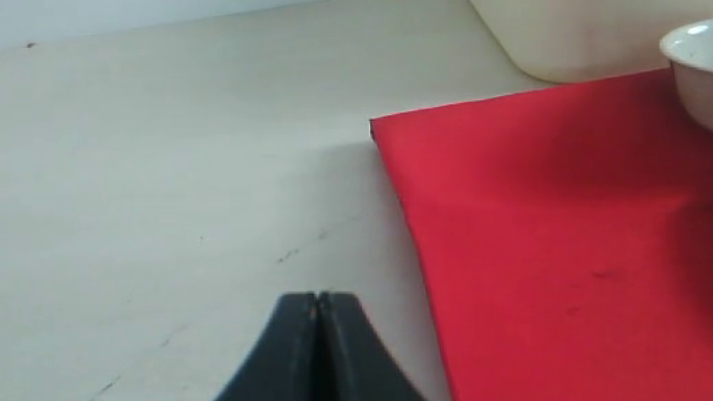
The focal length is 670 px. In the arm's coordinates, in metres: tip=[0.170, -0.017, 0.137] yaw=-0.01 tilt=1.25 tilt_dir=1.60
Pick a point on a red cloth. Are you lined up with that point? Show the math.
Red cloth: at (590, 282)
Spot straight below the gripper: below the picture
Error right in the picture: about 0.108 m
Error up in the picture: about 0.140 m
Picture right, in the arm's axes = (cos(yaw), sin(yaw)) = (cos(-0.01), sin(-0.01)) = (1.000, -0.010)
Picture up, in the arm's axes = (-sin(yaw), cos(yaw)) = (0.010, 1.000)
Move = error right * picture right + error up * picture up = 0.108 * (1.000, -0.010) + 0.140 * (0.010, 1.000) = (0.109, 0.139) m
Target = tip + move = (0.170, -0.017) + (0.109, 0.139) = (0.279, 0.122) m
Distance to move = sqrt(0.109^2 + 0.139^2) = 0.177 m
Lined up (within 0.02 m)? 0.177 >= 0.02, so no
